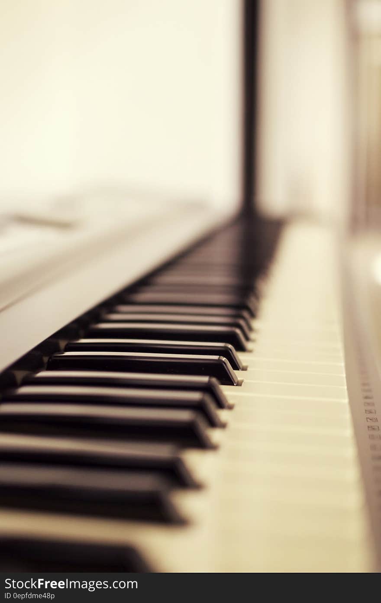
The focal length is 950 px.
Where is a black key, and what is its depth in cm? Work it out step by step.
Position in the image: (119, 397)
Endpoints: (7, 392), (215, 406)
Span in pixels = √((215 − 7)² + (406 − 392)²) = 208 px
Real span ≈ 9.0 cm
Depth = focal length × real span ÷ span in pixels = 950 × 9.0 ÷ 208 = 41.1 cm
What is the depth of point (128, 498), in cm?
33.2
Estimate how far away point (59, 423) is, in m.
0.388
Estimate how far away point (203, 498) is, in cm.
34.6
